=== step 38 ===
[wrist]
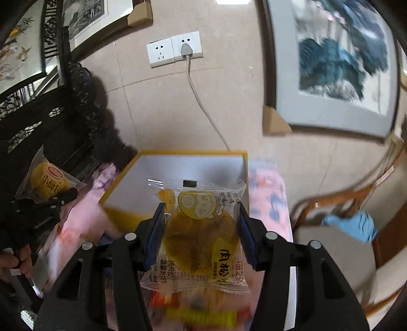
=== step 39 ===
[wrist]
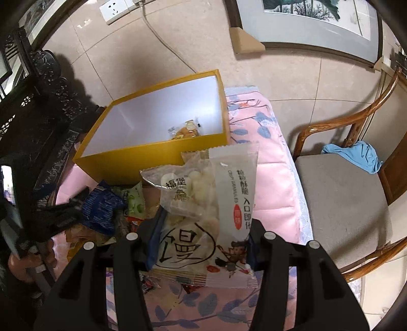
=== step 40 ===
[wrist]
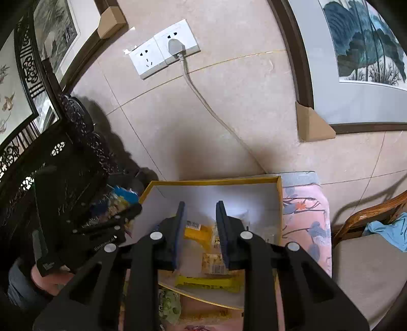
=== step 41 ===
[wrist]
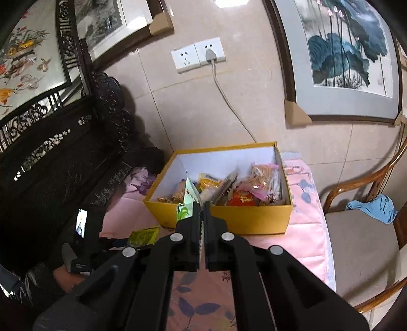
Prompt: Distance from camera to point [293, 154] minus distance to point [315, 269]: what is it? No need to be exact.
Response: I'd say 314 millimetres.

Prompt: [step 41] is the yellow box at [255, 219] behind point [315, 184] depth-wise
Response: no

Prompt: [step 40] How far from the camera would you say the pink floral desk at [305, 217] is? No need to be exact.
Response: I'd estimate 286 millimetres.

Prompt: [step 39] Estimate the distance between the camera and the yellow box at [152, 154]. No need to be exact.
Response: Roughly 220 millimetres.

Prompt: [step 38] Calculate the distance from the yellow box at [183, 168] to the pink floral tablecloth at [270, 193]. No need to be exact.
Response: That's roughly 265 millimetres.

